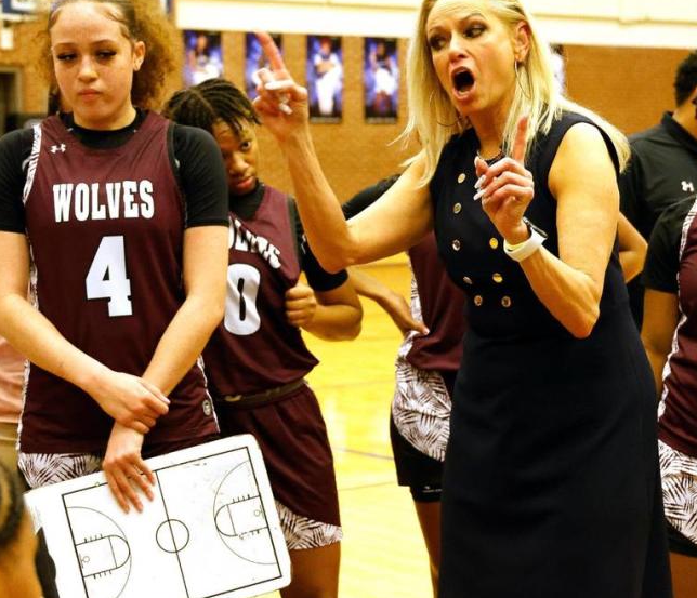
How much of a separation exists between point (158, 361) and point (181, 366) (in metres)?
0.05

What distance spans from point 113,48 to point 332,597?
1.40 m

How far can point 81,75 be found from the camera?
9.89 feet

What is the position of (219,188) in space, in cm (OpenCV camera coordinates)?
(-27, -23, 305)

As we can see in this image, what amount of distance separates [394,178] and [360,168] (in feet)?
53.3

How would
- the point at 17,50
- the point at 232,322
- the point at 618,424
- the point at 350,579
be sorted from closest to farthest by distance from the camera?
the point at 618,424, the point at 232,322, the point at 350,579, the point at 17,50

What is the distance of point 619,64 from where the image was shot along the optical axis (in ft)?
70.9

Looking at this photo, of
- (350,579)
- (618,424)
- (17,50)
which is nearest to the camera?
(618,424)

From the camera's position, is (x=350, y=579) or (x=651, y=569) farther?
(x=350, y=579)

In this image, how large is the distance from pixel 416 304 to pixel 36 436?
1.34 meters

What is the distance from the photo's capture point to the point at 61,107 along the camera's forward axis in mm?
3255

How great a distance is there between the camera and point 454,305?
3.87 meters

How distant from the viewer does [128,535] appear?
299cm

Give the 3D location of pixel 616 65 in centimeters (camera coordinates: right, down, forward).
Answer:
(395, -345, 2159)

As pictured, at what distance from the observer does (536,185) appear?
2.70m

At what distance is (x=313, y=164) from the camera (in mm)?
2741

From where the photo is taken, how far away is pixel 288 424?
11.5 ft

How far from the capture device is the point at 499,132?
2859mm

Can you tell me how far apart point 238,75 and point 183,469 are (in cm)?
1598

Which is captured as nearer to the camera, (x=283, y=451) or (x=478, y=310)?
(x=478, y=310)

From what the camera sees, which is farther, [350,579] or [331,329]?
[350,579]

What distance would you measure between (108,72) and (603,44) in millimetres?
19220

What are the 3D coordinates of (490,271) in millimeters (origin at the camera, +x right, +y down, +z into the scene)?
(262, -50, 2702)
